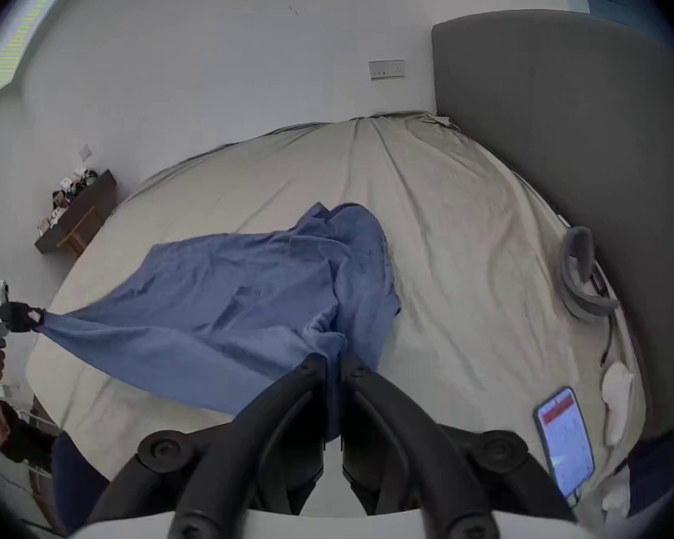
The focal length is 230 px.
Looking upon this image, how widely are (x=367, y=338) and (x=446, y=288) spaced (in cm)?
16.2

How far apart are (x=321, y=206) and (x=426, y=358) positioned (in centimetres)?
37.8

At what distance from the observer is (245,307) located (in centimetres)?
34.5

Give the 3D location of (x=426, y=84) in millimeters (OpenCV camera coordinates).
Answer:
(484, -981, 917)

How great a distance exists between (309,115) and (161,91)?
92.1 cm

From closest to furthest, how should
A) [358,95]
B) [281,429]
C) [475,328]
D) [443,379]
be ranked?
[281,429]
[443,379]
[475,328]
[358,95]

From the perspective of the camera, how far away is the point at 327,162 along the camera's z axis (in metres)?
0.707

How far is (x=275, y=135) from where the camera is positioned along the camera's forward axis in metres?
1.080

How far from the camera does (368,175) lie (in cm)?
60.9

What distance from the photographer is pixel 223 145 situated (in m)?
1.154

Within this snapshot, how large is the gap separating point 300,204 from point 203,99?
1.071m

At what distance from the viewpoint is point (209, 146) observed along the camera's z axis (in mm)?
1144

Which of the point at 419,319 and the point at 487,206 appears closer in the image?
the point at 419,319

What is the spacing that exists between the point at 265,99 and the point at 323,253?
1111 mm

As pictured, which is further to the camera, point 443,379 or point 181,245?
point 181,245

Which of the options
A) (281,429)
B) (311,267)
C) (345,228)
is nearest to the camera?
(281,429)

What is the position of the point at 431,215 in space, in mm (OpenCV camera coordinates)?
(203, -114, 463)

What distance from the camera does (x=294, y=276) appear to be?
368mm

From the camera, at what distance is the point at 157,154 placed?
43.59 inches

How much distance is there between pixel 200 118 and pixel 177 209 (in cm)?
73.4

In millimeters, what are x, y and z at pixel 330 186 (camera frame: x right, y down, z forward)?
(-17, -225, 600)

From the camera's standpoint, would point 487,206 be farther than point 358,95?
No

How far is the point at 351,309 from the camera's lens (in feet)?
0.997
